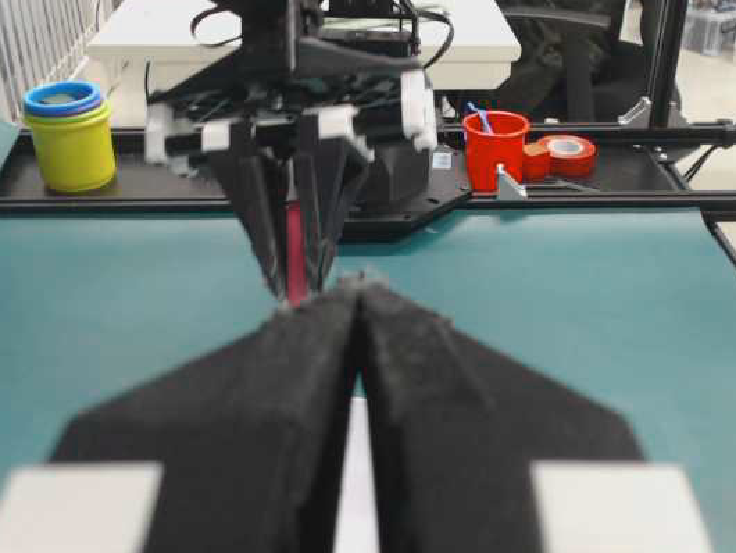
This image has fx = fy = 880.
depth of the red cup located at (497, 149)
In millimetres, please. 801
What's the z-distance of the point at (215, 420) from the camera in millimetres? 64
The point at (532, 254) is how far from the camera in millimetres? 716
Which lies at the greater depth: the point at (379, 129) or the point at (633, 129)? point at (633, 129)
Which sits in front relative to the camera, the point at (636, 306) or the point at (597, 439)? point at (597, 439)
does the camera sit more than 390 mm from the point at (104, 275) Yes
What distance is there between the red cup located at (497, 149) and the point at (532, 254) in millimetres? 131
